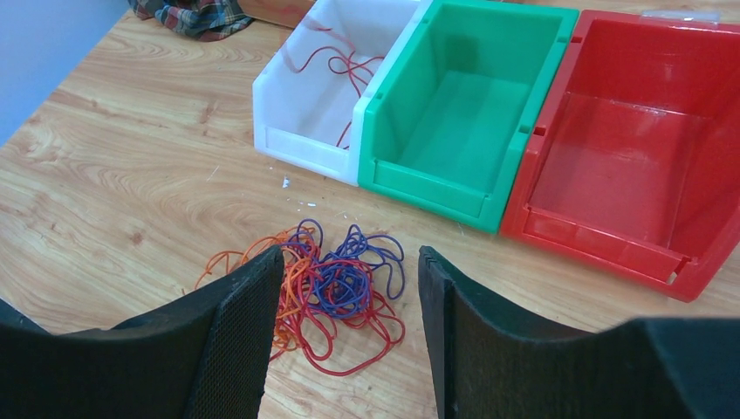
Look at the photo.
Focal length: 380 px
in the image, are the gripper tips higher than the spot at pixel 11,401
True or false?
True.
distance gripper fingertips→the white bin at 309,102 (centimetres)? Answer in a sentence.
The distance separating the white bin at 309,102 from the fingertips is 29.5 cm.
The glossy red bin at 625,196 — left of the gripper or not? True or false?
False.
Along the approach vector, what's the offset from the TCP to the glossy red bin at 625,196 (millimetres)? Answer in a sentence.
Measured along the approach axis, the fingertips are short of the glossy red bin at 625,196 by 112 mm.
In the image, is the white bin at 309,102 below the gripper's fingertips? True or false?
False.
